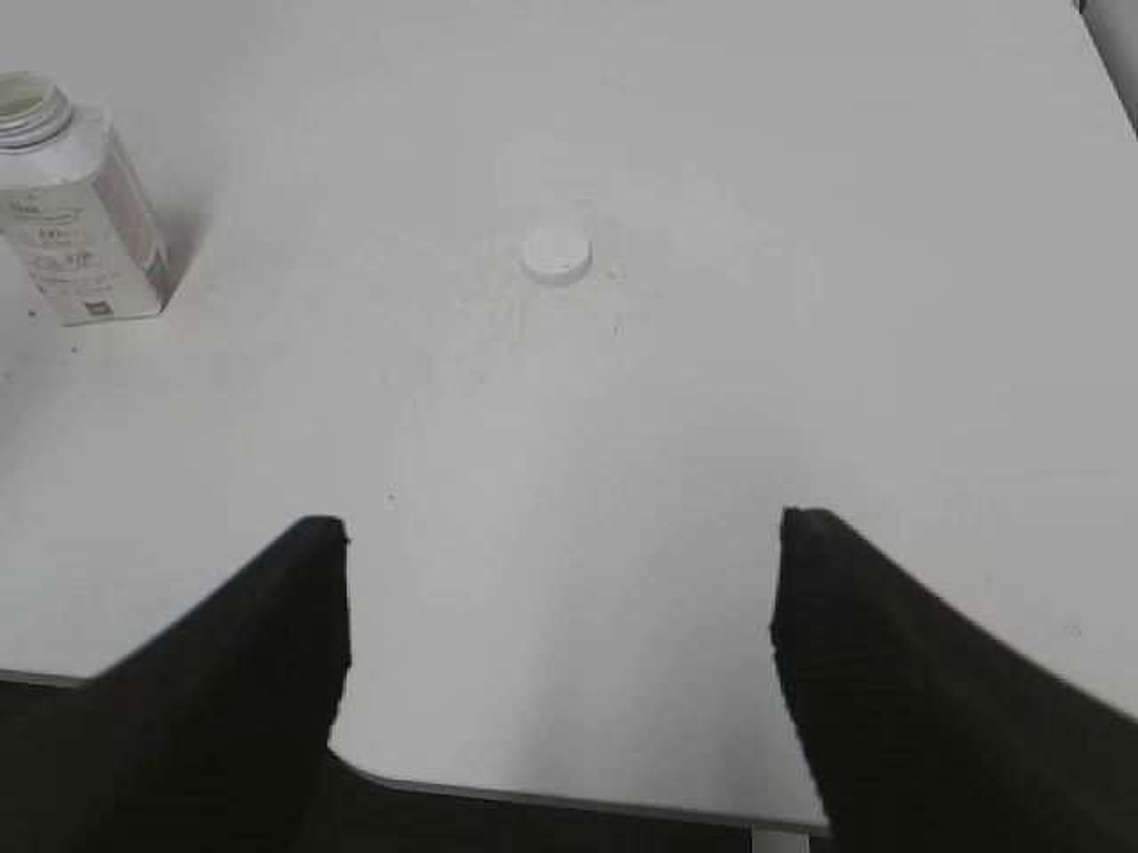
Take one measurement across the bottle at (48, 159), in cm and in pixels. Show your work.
Actual size ≈ 12.6 cm
Edges: (9, 73), (121, 319)
Size in pixels = √((121 - 9)² + (319 - 73)²) = 270 px
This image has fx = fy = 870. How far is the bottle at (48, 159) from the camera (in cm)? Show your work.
Distance from the camera = focal length × actual size / size in pixels = 870 × 12.6 / 270 = 40.6 cm
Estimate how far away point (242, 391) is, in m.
0.427
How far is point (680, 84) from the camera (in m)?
0.576
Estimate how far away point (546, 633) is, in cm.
35.3
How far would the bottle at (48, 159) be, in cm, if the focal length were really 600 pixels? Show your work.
Distance from the camera = focal length × actual size / size in pixels = 600 × 12.6 / 270 = 28.0 cm
